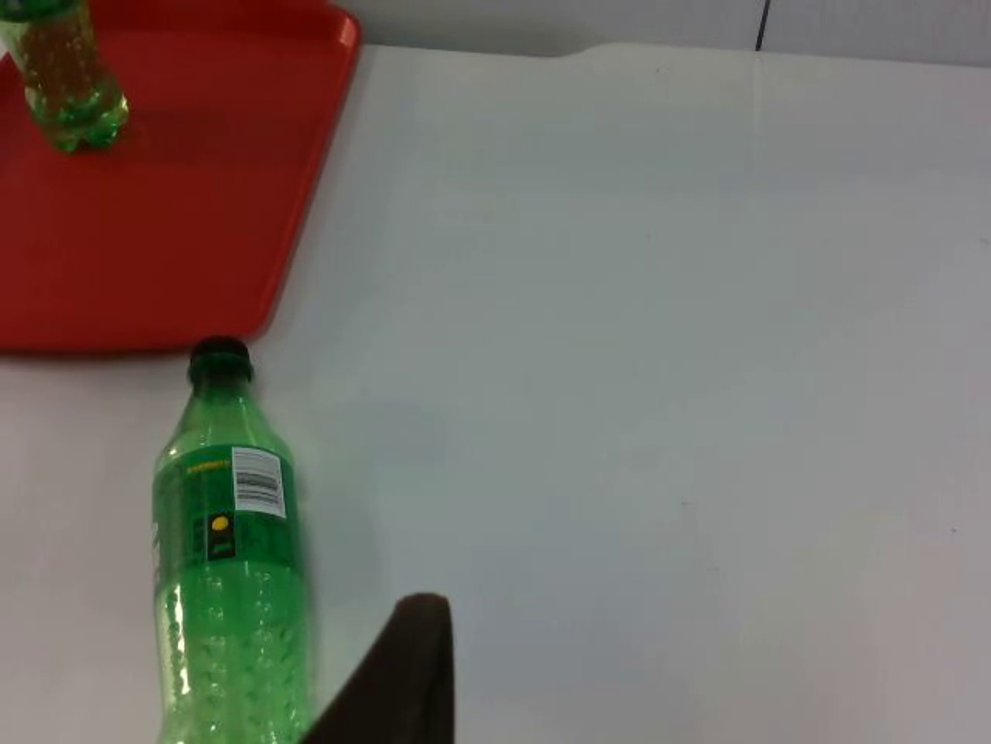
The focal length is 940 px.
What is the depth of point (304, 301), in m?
0.545
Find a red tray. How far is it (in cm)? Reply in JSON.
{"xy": [152, 241], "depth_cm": 57.3}
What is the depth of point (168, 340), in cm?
51.3
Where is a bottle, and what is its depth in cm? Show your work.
Location: (225, 530)
Endpoints: (154, 543), (298, 539)
Apparent size = sqrt((298 - 154)^2 + (543 - 539)^2) = 144 px
True size: about 5.8 cm
Distance = focal length * true size / apparent size = 940 * 5.8 / 144 = 37.9 cm
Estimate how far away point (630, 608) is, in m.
0.420
